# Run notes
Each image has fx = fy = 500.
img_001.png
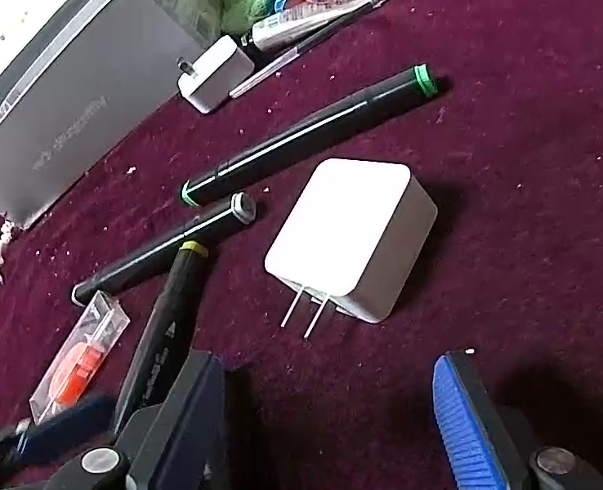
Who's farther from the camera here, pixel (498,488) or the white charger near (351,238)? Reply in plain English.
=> The white charger near (351,238) sits farther back.
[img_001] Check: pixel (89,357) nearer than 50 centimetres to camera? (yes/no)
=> Yes.
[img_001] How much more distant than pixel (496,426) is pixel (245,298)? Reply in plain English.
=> It's 12.8 centimetres deeper.
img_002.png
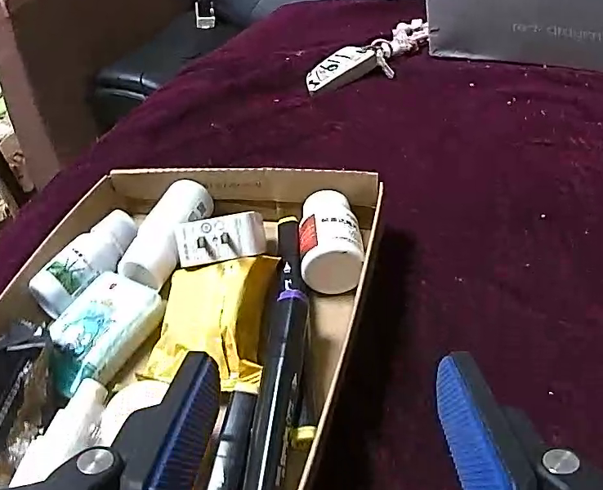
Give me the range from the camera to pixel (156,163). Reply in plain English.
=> I'd say 41.4 centimetres.
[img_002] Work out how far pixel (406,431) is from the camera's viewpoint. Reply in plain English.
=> 20.8 centimetres, roughly.
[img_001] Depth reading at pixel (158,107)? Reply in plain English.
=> I'd say 39.3 centimetres.
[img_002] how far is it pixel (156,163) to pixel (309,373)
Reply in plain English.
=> Straight line: 26.2 centimetres.
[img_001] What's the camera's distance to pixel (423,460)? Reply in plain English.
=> It's roughly 13.2 centimetres from the lens.
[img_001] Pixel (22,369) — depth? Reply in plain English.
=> Approximately 32.5 centimetres.
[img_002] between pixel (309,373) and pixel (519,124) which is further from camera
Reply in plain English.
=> It would be pixel (519,124).
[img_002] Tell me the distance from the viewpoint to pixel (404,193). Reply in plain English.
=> Roughly 33.3 centimetres from the viewpoint.
